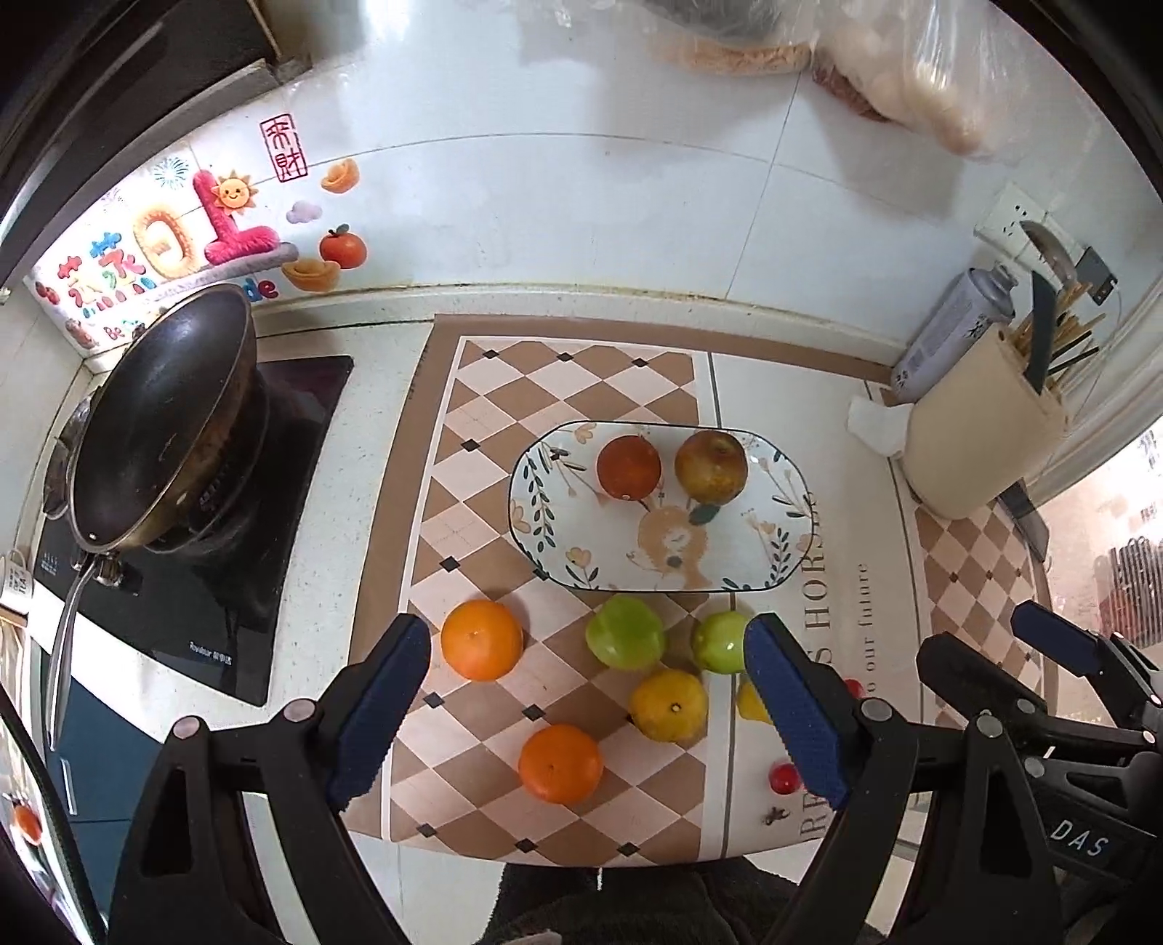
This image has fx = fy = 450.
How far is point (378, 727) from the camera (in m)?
0.07
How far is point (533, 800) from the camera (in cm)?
29.3
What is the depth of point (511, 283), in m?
0.46
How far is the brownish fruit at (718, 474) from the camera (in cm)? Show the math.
Real size ≈ 6.3 cm
Edges: (690, 437), (735, 497)
Apparent size = sqrt((735 - 690)^2 + (497 - 437)^2) = 75 px
Depth = focal length * real size / apparent size = 450 * 6.3 / 75 = 37.8 cm
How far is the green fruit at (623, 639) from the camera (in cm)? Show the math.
Real size ≈ 5.3 cm
Edges: (603, 662), (651, 610)
Apparent size = sqrt((651 - 603)^2 + (662 - 610)^2) = 71 px
Depth = focal length * real size / apparent size = 450 * 5.3 / 71 = 33.6 cm
